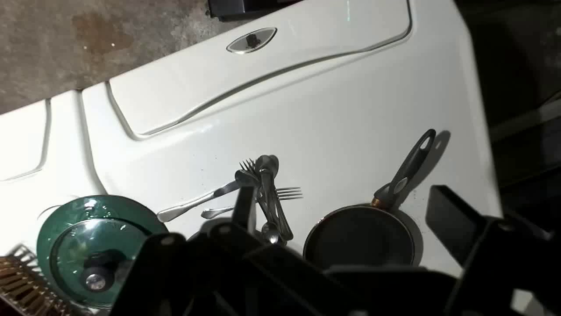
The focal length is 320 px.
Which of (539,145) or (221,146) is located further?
(539,145)

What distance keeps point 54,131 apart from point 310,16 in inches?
18.56

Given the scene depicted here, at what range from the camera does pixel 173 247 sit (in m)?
0.10

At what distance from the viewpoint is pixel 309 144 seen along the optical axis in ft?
1.85

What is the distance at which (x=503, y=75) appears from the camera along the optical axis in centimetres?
129.3

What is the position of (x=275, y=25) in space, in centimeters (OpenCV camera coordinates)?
(-1.2, -21.4, 51.3)

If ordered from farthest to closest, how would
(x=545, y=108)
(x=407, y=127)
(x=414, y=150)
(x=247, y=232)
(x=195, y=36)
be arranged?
1. (x=545, y=108)
2. (x=195, y=36)
3. (x=407, y=127)
4. (x=414, y=150)
5. (x=247, y=232)

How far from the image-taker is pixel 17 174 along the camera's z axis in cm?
56.4

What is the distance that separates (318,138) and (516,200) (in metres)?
1.30

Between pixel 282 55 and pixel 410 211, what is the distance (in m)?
0.37

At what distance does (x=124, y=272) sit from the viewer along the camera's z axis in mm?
576

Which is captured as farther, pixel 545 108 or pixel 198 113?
pixel 545 108

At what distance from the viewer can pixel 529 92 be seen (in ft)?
4.33

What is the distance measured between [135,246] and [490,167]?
25.58 inches

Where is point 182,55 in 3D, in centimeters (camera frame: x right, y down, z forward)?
(-16.4, -17.0, 52.5)

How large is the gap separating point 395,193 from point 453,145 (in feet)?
0.44

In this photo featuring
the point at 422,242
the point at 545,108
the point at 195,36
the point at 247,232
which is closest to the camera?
the point at 247,232

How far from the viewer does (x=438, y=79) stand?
530 mm

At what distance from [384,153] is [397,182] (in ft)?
0.20

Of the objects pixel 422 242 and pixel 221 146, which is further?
pixel 422 242

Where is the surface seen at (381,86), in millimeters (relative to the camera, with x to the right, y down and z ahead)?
(164, -122, 535)

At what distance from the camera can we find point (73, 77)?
1270 mm

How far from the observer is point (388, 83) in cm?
53.3
